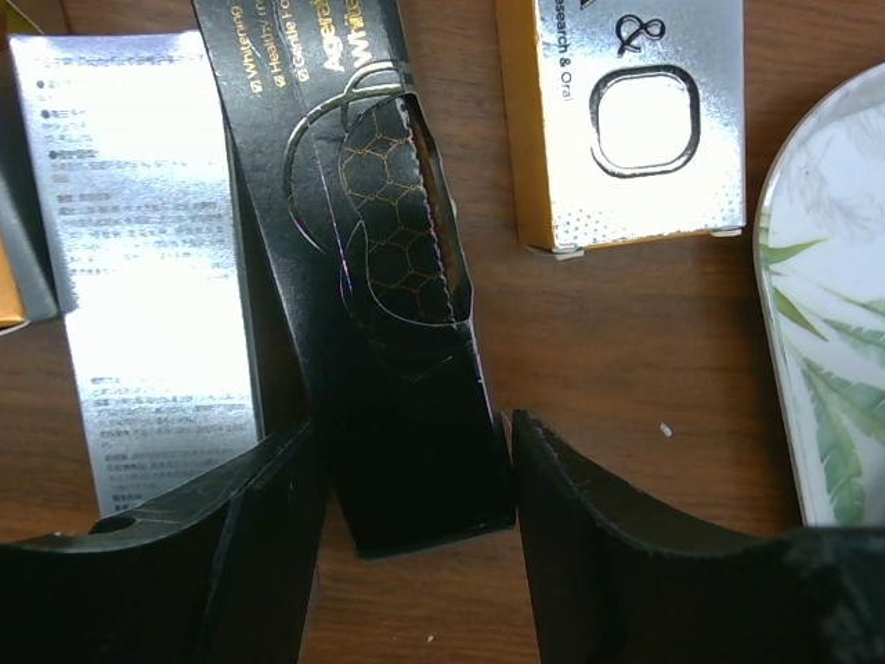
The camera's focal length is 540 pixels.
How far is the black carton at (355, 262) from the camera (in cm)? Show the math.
True size ≈ 3.9 cm
Edges: (277, 284), (456, 234)
Size in the image = √((456 - 277)² + (284 - 234)²) = 186 px
Depth = focal length × true size / size in the image = 540 × 3.9 / 186 = 11.3 cm
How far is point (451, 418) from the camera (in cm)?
11.8
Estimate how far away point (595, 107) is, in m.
0.120
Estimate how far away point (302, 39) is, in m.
0.103
